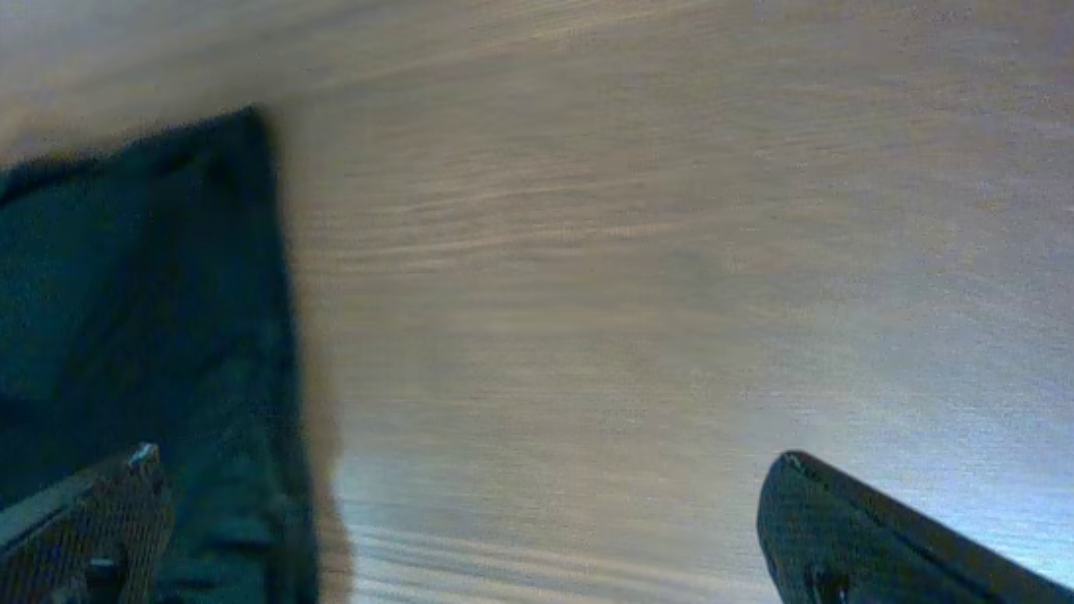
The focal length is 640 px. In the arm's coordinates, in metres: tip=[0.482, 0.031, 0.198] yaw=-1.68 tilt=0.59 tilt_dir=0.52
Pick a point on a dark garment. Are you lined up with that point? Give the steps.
Dark garment: at (69, 331)
Spot straight below the gripper: (635, 344)
Gap right in the image: about -0.337 m
Gap up in the image: about -0.007 m, after correcting for the viewing angle (in raw pixels, the point is above the landing spot)
Image right, in the arm's axes = (cos(yaw), sin(yaw)) = (cos(-1.68), sin(-1.68)) = (-0.109, -0.994)
Image up, in the arm's axes = (-sin(yaw), cos(yaw)) = (0.994, -0.109)
Move = gap right * image right + gap up * image up = -0.337 * (-0.109, -0.994) + (-0.007) * (0.994, -0.109) = (0.030, 0.336) m
Target = tip + move = (0.482, 0.031) + (0.030, 0.336) = (0.512, 0.367) m
Distance to move = sqrt(0.030^2 + 0.336^2) = 0.337 m
Lined up (within 0.02 m)? 0.337 >= 0.02, so no
